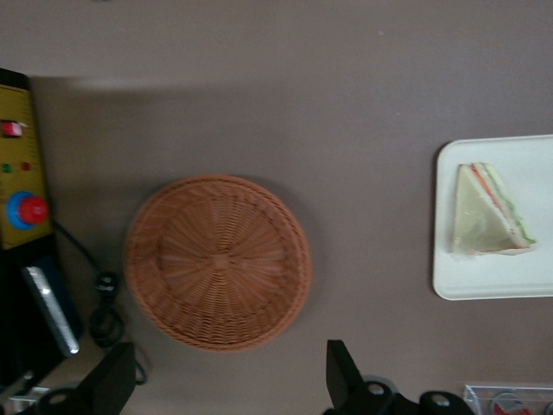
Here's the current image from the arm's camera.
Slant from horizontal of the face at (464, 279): 1°
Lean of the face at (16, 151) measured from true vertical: 4°
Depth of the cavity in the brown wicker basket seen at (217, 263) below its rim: 4.2 centimetres
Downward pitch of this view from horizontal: 79°
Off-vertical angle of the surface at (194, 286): 88°
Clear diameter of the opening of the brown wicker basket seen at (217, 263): 27.5 centimetres
